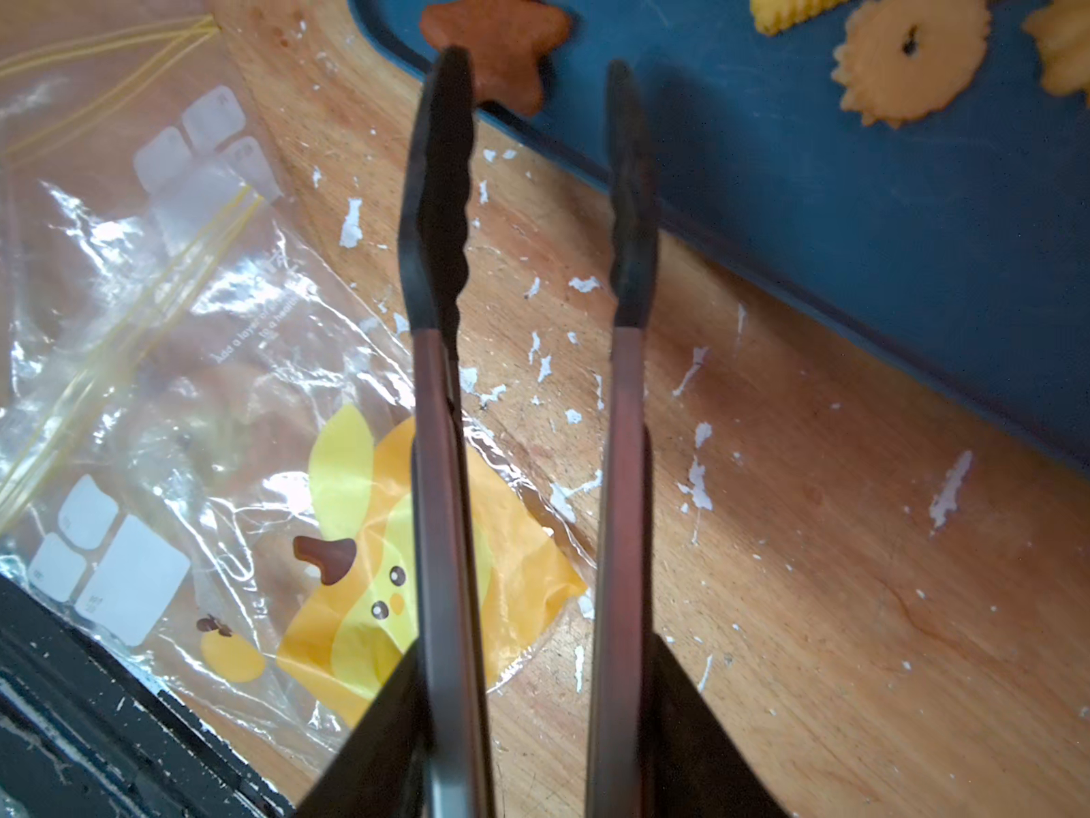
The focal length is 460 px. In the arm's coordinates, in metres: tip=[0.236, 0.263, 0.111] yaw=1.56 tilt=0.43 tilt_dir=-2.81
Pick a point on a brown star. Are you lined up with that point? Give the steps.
Brown star: at (509, 32)
Where the gripper would land: (576, 513)
Gap right in the picture: about -0.026 m
Gap up in the picture: about 0.170 m
Picture right, in the arm's axes = (cos(yaw), sin(yaw)) = (cos(1.56), sin(1.56)) = (0.011, 1.000)
Picture up, in the arm's axes = (-sin(yaw), cos(yaw)) = (-1.000, 0.011)
Move = gap right * picture right + gap up * picture up = -0.026 * (0.011, 1.000) + 0.170 * (-1.000, 0.011) = (-0.170, -0.024) m
Goal = tip + move = (0.236, 0.263) + (-0.170, -0.024) = (0.066, 0.239) m
Length of the move = sqrt((-0.170)^2 + (-0.024)^2) = 0.172 m
Lined up (within 0.02 m)? 0.172 >= 0.02, so no
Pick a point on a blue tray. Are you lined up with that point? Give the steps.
Blue tray: at (990, 240)
Where the gripper would land: (576, 513)
Gap right in the picture: about 0.143 m
Gap up in the picture: about 0.100 m
Picture right, in the arm's axes = (cos(yaw), sin(yaw)) = (cos(1.56), sin(1.56)) = (0.011, 1.000)
Picture up, in the arm's axes = (-sin(yaw), cos(yaw)) = (-1.000, 0.011)
Move = gap right * picture right + gap up * picture up = 0.143 * (0.011, 1.000) + 0.100 * (-1.000, 0.011) = (-0.098, 0.144) m
Goal = tip + move = (0.236, 0.263) + (-0.098, 0.144) = (0.138, 0.407) m
Length of the move = sqrt((-0.098)^2 + 0.144^2) = 0.174 m
Lined up (within 0.02 m)? 0.174 >= 0.02, so no
